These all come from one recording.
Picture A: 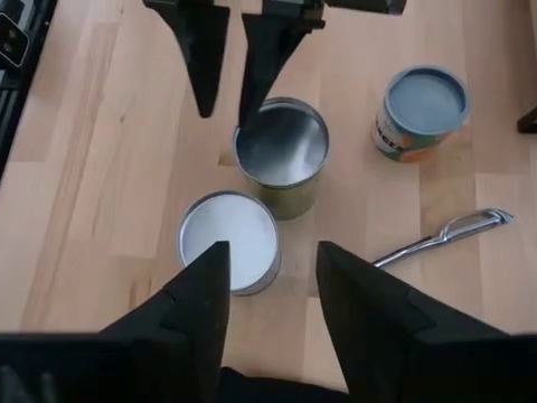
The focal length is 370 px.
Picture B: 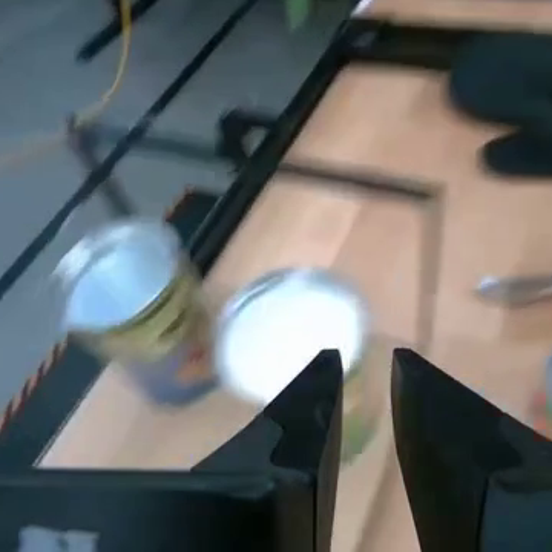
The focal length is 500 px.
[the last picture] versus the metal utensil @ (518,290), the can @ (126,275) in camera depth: closer
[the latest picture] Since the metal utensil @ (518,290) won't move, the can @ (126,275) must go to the right in the image to meet it.
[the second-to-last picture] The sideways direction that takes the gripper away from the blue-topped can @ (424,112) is left.
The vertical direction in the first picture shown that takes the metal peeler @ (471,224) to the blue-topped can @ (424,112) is up.
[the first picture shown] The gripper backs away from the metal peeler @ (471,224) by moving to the left.
